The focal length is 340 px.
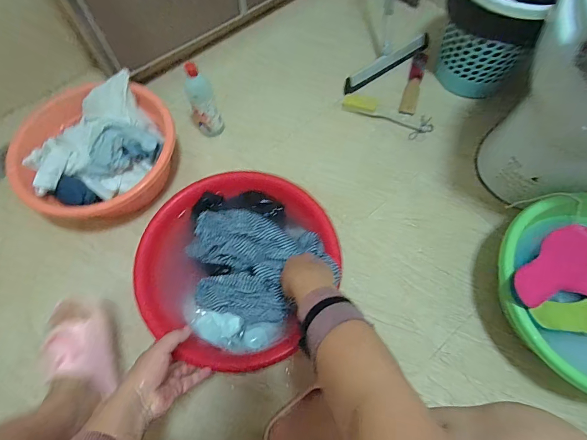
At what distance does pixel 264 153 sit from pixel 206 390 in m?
0.55

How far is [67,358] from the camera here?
0.55m

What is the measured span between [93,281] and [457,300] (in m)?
0.78

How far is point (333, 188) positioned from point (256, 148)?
22.5 cm

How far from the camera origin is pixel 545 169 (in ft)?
2.17

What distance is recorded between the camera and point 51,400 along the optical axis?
52.3cm

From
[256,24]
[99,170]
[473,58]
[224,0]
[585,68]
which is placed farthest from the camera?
[256,24]

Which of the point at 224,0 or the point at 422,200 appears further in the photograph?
the point at 224,0

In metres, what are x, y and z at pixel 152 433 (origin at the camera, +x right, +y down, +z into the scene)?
(-0.249, 0.379, 0.609)

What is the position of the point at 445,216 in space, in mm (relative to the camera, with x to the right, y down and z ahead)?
(339, -8, 753)

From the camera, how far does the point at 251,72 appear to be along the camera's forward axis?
0.93 meters

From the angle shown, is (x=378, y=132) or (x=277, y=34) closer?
(x=378, y=132)

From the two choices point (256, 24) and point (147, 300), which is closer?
point (147, 300)

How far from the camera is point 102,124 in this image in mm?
710

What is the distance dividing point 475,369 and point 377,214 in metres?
0.36

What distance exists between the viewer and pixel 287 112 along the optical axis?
0.90 meters

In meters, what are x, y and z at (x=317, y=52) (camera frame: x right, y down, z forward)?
(0.070, -0.470, 0.958)

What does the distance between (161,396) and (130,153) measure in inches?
20.37

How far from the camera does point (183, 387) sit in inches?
19.43

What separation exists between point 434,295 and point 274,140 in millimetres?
524

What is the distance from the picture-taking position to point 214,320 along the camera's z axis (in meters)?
0.60

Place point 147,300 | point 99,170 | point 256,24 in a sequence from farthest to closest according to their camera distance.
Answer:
1. point 256,24
2. point 99,170
3. point 147,300

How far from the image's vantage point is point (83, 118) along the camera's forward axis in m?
0.77
